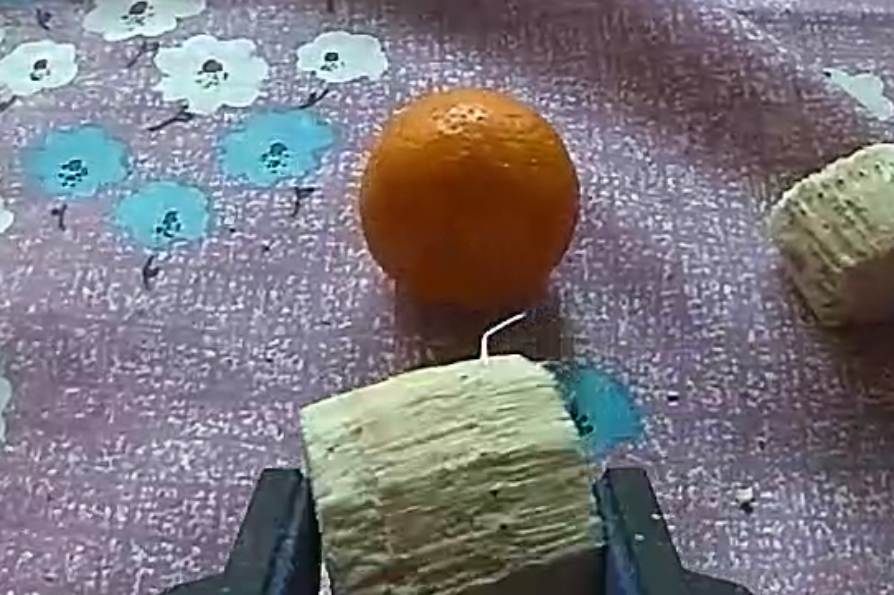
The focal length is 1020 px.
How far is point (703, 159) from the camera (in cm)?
19.2
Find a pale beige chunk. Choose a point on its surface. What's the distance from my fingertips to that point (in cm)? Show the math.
Where the fingertips would meet: pixel (453, 496), depth ≈ 13.1 cm
Pale beige chunk: pixel (452, 493), depth ≈ 10.7 cm
Ahead = object depth − fingertip depth = 10.7 − 13.1 = -2.4 cm
Right of the fingertips ≈ 0.0 cm
Down from the fingertips ≈ -0.7 cm
Total distance = √(ahead² + right² + down²) = √((-2.4)² + 0.0² + (-0.7)²) = 2.5 cm
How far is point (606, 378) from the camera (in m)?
0.163
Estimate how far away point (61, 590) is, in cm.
14.1
